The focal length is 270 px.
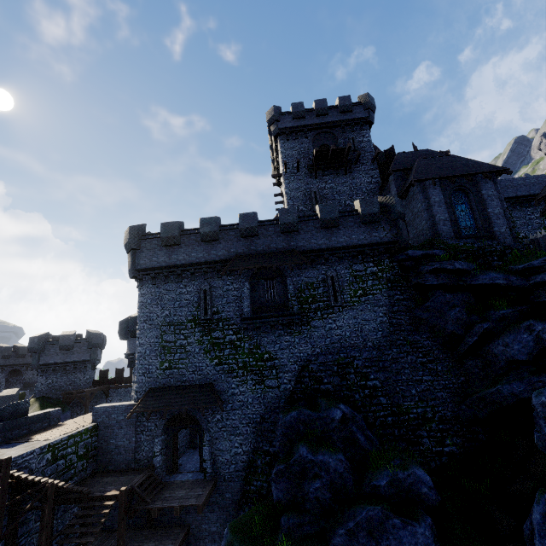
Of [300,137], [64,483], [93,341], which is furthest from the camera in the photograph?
[93,341]

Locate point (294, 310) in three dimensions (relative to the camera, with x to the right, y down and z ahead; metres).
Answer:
(1.53, 2.60, 19.14)

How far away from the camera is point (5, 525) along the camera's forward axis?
1202cm

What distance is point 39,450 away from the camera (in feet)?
45.8

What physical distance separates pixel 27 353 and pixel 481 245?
63.6 meters

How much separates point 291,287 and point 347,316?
14.4 ft

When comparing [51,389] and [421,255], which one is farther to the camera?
[51,389]

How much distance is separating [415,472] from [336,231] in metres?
14.6

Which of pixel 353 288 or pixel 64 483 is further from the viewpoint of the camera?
pixel 353 288

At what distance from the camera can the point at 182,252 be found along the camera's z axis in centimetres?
2062

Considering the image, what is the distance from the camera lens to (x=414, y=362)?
57.6 feet

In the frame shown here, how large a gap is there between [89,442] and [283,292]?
1575 centimetres

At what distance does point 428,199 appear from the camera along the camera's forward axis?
20625 mm

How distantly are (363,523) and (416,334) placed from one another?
10.8 metres

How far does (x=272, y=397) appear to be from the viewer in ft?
59.1

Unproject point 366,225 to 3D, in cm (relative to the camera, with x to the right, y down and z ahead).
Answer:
(690, -350, 2017)

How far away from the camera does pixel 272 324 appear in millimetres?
18781

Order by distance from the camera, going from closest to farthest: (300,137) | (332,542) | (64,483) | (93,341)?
1. (332,542)
2. (64,483)
3. (300,137)
4. (93,341)

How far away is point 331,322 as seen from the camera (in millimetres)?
18969

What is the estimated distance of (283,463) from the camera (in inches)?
561

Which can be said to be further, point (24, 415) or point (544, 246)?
point (544, 246)

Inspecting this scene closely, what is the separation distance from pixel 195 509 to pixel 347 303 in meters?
16.0

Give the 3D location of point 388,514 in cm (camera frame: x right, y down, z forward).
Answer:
(494, 1033, 1166)
